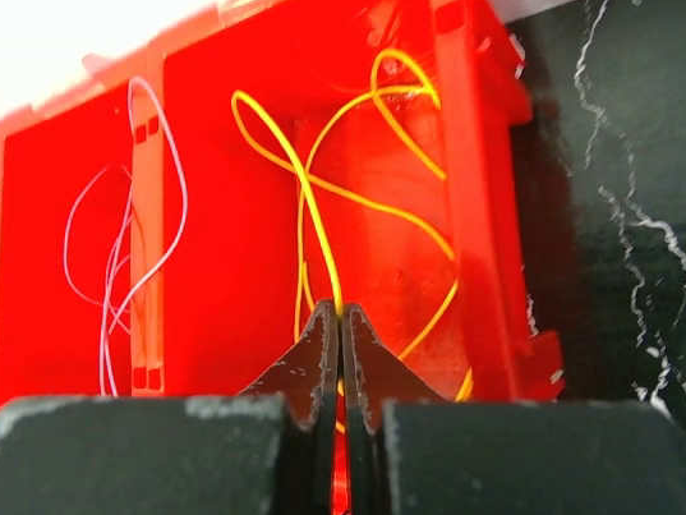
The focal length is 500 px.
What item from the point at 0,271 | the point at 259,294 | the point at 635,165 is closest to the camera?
the point at 635,165

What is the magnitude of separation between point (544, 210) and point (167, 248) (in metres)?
0.134

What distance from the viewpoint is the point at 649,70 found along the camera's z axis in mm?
165

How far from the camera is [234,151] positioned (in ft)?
0.669

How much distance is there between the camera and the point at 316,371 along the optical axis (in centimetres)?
9.2

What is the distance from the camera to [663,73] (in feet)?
0.533

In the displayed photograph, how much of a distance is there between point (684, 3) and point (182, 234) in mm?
187

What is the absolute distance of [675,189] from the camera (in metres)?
0.159

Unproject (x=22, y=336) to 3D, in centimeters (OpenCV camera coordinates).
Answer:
(-15.5, 3.8, 24.1)

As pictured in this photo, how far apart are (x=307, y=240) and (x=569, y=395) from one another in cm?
12.5

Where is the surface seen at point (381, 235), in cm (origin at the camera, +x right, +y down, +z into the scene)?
(1.6, -0.9, 21.2)

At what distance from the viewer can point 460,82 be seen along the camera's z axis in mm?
119

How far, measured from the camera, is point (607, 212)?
0.169m

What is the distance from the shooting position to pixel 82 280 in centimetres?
26.7

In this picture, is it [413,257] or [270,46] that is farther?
[413,257]

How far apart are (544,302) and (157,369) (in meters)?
0.135

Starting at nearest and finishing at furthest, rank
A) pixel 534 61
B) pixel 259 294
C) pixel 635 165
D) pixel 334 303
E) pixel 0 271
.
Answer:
pixel 334 303, pixel 635 165, pixel 534 61, pixel 259 294, pixel 0 271

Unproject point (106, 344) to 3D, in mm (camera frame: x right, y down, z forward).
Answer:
(-128, 47, 271)

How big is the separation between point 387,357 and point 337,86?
13.7 centimetres

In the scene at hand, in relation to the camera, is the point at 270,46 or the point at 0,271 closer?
the point at 270,46

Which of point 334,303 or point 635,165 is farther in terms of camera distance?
point 635,165

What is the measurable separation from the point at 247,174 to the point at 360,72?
0.062m

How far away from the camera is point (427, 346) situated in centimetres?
19.6
